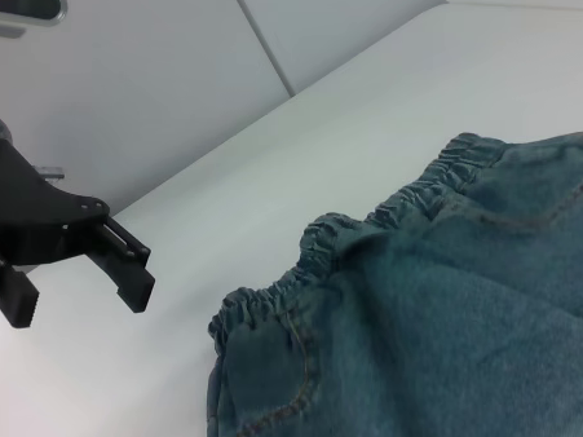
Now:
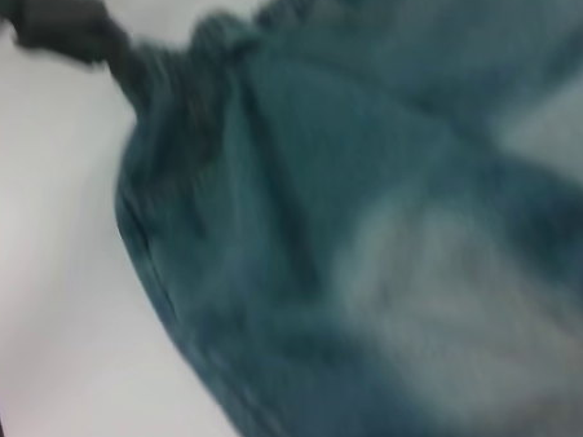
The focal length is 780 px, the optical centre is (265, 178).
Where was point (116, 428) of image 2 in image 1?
out of view
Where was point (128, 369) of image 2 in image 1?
out of view
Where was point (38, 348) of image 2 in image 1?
out of view
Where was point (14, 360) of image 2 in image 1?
out of view
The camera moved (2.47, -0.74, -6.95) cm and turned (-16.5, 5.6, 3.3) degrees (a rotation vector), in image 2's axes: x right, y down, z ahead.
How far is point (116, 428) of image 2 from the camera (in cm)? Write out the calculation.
In image 1: out of view, so can't triangulate
Depth by eye ≈ 40.1 cm
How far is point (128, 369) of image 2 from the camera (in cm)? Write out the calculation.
In image 1: out of view, so can't triangulate
Depth by eye ≈ 42.4 cm
